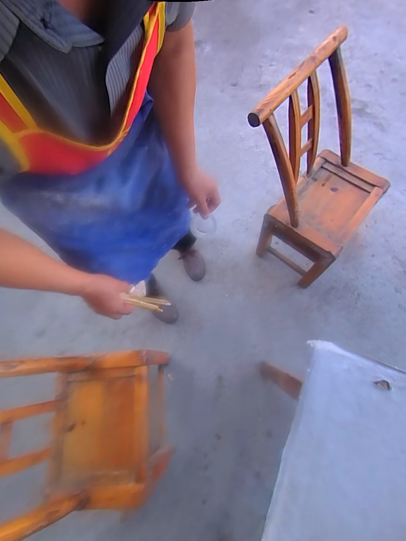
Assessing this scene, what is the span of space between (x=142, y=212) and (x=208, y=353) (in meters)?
0.70

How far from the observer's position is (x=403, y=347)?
112.6 cm

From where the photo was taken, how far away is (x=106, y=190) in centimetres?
54.3

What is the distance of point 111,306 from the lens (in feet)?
1.86

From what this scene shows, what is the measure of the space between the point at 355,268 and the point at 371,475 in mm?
1040

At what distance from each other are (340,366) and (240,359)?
0.69 metres

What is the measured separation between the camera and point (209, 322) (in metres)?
1.18

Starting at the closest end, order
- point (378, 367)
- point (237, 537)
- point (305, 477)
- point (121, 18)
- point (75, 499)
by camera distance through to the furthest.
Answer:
point (121, 18) < point (305, 477) < point (378, 367) < point (75, 499) < point (237, 537)

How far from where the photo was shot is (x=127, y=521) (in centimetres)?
93.1

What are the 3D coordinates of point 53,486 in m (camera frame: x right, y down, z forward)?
(-0.388, 0.563, 0.669)

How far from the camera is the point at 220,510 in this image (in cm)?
92.8

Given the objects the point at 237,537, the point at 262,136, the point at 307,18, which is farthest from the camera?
the point at 307,18

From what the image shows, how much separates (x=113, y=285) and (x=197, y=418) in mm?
759

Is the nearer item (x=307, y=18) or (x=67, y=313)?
(x=67, y=313)

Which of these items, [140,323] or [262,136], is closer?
[140,323]

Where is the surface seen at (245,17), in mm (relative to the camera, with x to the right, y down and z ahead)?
(300, -1796, 1822)

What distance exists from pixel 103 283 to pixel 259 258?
0.87 m

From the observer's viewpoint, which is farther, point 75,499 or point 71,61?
point 75,499

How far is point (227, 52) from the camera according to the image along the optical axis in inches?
69.56

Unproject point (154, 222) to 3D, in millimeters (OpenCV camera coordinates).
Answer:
(-142, -142, 758)

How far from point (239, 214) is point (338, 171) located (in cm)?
50.8

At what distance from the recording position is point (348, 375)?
45.1cm

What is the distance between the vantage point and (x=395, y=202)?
1297 mm
